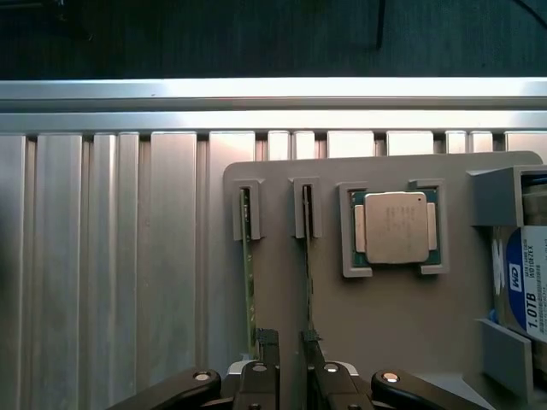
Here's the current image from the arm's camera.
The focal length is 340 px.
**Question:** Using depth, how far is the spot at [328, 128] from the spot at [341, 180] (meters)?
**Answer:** 0.038

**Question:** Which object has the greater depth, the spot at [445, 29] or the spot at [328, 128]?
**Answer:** spot at [445, 29]

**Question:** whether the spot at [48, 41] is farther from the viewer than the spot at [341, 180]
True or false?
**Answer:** True

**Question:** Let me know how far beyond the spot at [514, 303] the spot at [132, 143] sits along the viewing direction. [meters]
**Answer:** 0.041

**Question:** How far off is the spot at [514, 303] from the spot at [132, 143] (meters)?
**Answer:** 0.257

